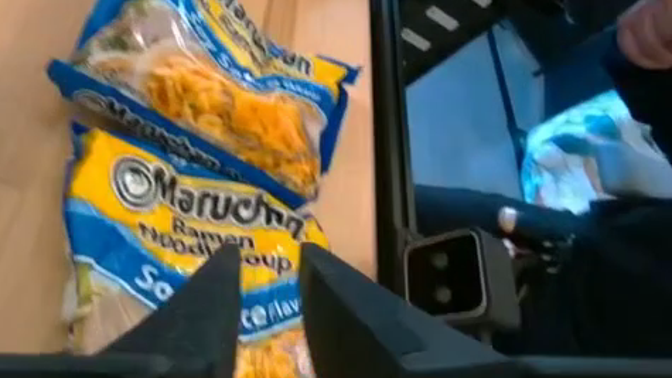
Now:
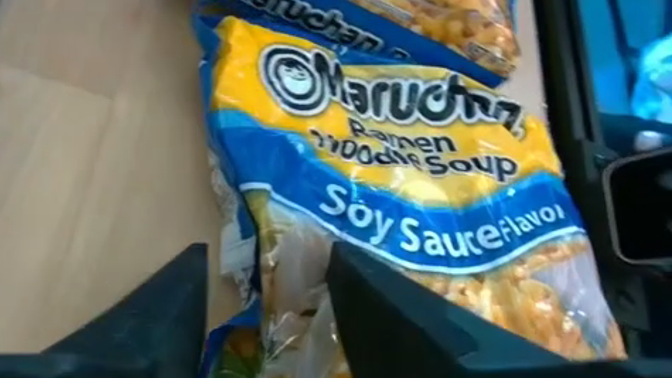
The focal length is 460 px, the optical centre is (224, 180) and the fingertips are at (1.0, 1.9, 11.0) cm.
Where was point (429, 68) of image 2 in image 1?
[244, 186]
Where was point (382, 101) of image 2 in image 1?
[205, 205]
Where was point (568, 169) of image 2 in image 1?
[385, 248]
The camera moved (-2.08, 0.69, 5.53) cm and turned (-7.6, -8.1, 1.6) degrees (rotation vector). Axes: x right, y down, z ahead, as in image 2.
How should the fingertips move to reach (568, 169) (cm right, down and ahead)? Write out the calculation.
In image 1: (385, 248)
Lens distortion: small
With the camera's turn undone = (385, 248) rotated by (7.6, 8.1, -1.6) degrees = (461, 183)
Shift in x = 461 - 568 = -107 px
Pixels from centre = 461 - 224 = 237 px
Depth = (focal length × move right - pixels from centre × move ahead) / shift = (460 × (-2.08) - 237 × 5.53) / (-107) = (-956.8 - 1310.61) / (-107) = -2267.41 / (-107) = 21.2 cm
Right of the camera ≈ 16.1 cm
Down from the camera ≈ -0.5 cm
Offset = (right, down, depth) - fingertips = (16.1, -0.5, 21.2) - (1.0, 1.9, 11.0) = (15.1, -2.4, 10.2) cm
Between the fingers? no
